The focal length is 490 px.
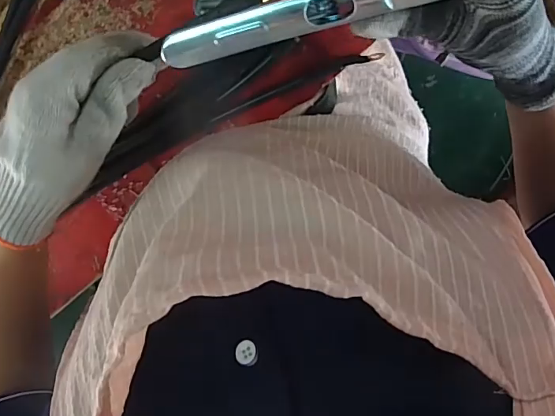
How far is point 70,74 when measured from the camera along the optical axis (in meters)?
0.234

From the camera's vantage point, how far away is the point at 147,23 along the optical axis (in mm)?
326

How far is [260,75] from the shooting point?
360 millimetres

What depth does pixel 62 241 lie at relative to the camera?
425 mm

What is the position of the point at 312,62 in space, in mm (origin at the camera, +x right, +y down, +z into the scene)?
(27, -109, 355)

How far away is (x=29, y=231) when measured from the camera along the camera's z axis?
0.265 metres

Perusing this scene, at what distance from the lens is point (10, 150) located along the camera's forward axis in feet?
0.795

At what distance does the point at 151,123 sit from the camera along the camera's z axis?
14.65 inches

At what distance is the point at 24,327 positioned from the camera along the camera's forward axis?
0.293m

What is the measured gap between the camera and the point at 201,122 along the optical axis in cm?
37.7
